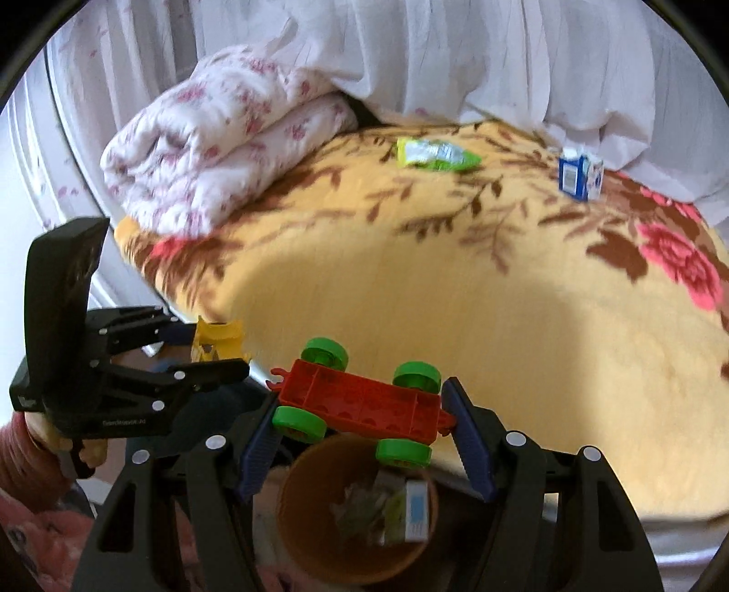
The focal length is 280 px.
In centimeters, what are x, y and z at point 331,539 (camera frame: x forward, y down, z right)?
(40.0, 42.2, -6.7)

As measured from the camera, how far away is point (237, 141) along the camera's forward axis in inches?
15.04

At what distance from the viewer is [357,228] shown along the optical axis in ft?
1.056

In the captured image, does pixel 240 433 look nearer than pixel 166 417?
Yes

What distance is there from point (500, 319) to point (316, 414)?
6.06 inches

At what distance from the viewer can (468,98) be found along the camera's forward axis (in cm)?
46.8

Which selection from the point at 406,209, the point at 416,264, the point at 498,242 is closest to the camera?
the point at 416,264

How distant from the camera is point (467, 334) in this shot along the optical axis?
18.8cm

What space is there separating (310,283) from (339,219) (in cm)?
14.0

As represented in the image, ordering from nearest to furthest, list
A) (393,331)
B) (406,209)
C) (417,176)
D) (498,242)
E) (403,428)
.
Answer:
(403,428), (393,331), (498,242), (406,209), (417,176)

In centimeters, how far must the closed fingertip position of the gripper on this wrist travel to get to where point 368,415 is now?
3.2

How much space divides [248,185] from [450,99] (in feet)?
1.538

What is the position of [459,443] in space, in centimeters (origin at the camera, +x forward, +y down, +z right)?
(8.9, 4.6, 3.3)

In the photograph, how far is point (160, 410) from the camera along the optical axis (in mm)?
100

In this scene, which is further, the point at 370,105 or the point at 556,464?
the point at 370,105

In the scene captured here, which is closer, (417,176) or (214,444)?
(214,444)

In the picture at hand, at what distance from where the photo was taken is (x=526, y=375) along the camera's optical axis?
15.9cm

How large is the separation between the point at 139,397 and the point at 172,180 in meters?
0.486

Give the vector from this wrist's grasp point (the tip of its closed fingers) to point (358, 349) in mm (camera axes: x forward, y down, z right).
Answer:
(77, -12, -8)

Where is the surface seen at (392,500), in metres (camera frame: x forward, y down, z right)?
(0.394, 0.310, 0.041)

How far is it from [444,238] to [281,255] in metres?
0.180

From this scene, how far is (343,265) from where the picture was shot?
0.865 ft

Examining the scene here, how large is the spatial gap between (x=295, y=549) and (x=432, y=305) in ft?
1.277

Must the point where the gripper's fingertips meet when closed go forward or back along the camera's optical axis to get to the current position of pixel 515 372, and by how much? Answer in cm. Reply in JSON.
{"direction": "forward", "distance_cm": 3.3}

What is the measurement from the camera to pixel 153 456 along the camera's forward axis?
0.060 meters

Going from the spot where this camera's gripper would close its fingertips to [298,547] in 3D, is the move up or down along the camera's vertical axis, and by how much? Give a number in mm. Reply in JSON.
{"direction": "down", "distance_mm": 310}

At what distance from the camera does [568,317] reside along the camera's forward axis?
0.179 m
